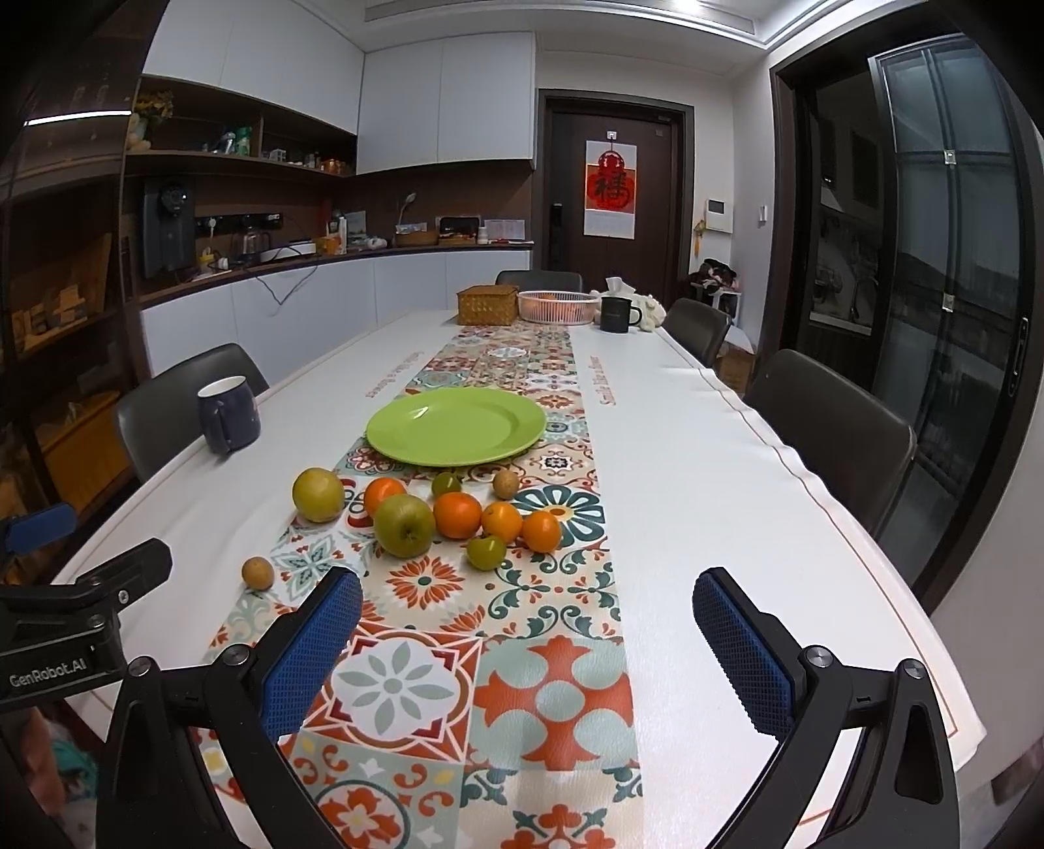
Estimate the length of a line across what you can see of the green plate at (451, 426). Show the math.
True size: about 21.6 cm
Edges: (367, 427), (544, 427)
Size in pixels = 544 - 367 = 177 px
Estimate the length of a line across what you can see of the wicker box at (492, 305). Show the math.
True size: about 16.9 cm
Edges: (458, 305), (517, 305)
Size in pixels = 517 - 458 = 59 px
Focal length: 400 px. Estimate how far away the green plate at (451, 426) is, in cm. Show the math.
Depth = focal length * true size / size in pixels = 400 * 21.6 / 177 = 48.8 cm
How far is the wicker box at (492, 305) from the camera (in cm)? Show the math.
Depth = focal length * true size / size in pixels = 400 * 16.9 / 59 = 114.6 cm
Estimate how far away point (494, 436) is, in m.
0.476
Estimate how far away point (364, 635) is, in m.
0.232
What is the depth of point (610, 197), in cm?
216.7
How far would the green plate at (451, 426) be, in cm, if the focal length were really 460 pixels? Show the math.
Depth = focal length * true size / size in pixels = 460 * 21.6 / 177 = 56.1 cm
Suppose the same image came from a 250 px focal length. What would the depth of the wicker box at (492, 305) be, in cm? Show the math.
Depth = focal length * true size / size in pixels = 250 * 16.9 / 59 = 71.6 cm
